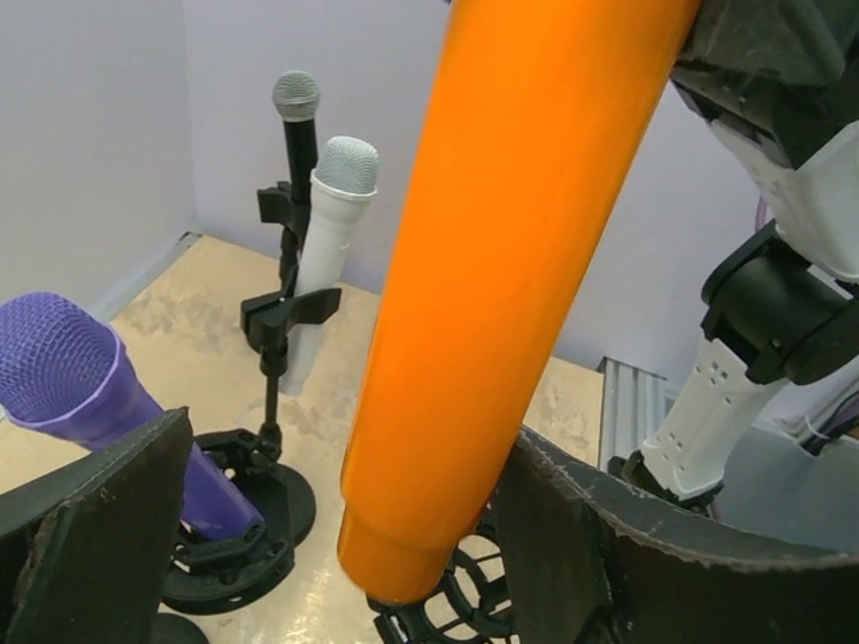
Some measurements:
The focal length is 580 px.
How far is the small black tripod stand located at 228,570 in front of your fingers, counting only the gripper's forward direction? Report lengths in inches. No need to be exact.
1 inch

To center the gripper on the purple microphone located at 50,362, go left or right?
left

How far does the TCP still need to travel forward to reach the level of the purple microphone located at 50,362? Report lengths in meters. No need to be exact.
0.05 meters

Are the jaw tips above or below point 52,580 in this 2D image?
above

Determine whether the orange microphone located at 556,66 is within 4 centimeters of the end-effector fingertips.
no

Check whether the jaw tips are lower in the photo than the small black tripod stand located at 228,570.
no

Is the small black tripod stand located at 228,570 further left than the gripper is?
yes

